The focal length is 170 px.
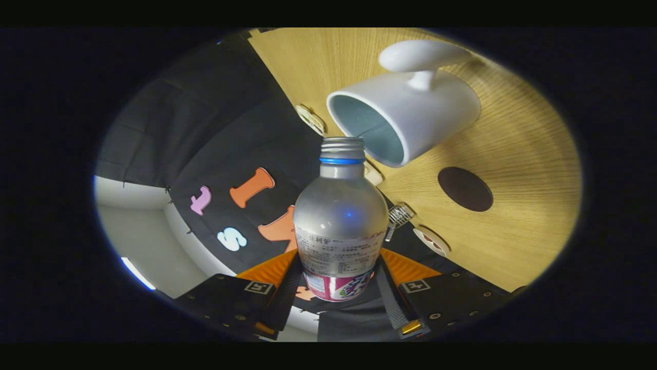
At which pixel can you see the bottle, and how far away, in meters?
(341, 220), 0.091 meters

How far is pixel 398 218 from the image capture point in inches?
22.78

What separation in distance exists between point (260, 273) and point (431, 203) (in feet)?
1.257

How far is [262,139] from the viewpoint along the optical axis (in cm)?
76.9

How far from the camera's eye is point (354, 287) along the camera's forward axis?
4.61 inches

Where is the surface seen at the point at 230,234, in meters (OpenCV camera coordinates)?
(-0.647, 0.309, 0.892)

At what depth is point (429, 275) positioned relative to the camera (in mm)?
87

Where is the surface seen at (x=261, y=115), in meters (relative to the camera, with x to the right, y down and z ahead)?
(-0.369, -0.449, 0.730)

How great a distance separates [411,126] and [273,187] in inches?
33.11

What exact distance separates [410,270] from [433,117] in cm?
12.1

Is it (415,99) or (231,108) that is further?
(231,108)

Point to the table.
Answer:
[524, 206]

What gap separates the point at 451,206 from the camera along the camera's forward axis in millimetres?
284

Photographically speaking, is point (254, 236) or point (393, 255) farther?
point (254, 236)

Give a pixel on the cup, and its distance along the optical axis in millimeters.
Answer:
(406, 115), 84 millimeters

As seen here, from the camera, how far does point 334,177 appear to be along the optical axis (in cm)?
10.2

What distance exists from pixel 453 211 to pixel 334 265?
0.310 metres

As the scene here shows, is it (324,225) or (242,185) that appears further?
(242,185)

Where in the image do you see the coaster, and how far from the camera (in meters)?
(465, 189), 0.208 meters

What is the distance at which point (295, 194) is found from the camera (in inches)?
33.92

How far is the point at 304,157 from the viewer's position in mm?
825
